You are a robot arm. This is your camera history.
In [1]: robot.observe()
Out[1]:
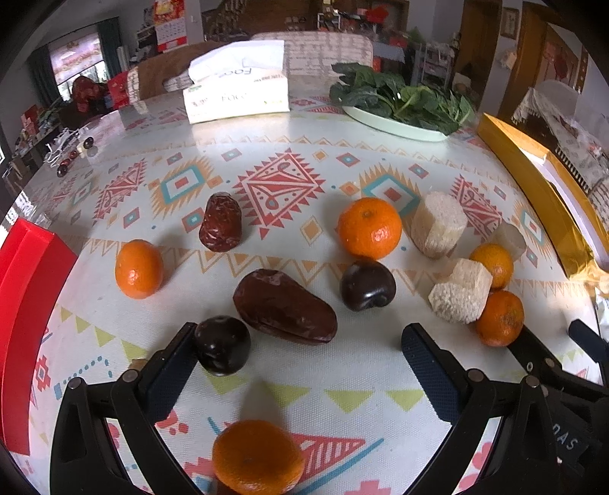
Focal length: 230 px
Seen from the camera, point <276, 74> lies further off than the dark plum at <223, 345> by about 0.138 m.
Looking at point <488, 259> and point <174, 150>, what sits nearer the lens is point <488, 259>.
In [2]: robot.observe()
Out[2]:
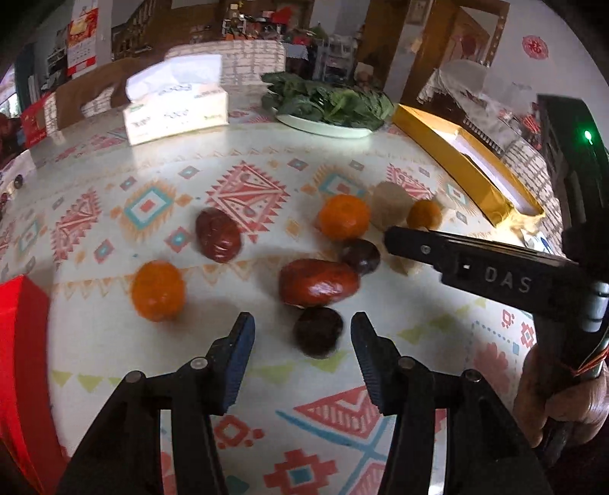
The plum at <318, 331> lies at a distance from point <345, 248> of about 0.059 m.
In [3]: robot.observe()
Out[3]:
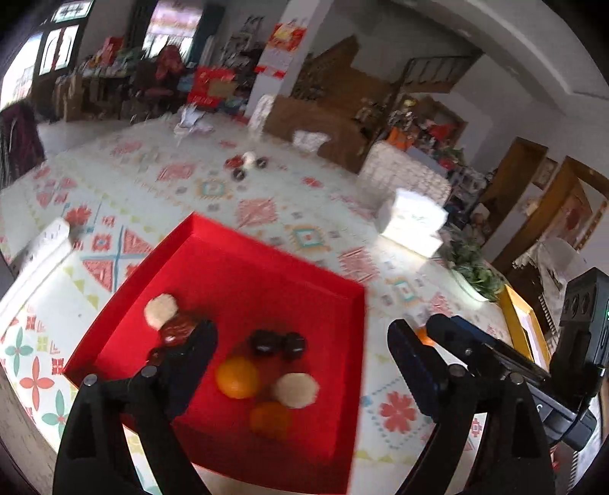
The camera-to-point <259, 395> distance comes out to 0.172 m.
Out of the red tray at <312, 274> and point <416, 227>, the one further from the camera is point <416, 227>.
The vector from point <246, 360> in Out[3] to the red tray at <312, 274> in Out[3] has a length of 0.134 m.
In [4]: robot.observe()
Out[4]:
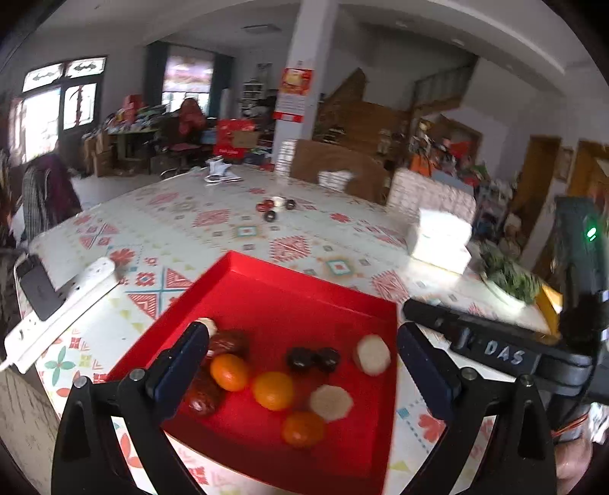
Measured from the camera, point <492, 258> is 0.433 m away.
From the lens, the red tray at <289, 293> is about 0.298 m away.
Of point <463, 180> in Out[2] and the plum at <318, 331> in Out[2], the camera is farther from point <463, 180> in Out[2].
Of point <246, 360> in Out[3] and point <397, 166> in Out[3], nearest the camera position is point <246, 360> in Out[3].
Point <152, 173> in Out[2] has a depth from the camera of 0.193 m.
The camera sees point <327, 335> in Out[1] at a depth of 0.094 m.
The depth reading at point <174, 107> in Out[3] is 2.404 m.
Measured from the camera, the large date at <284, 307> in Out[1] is 0.092 m away.
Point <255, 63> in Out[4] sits 4.697 m from the camera.
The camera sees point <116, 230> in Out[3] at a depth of 0.229 m.
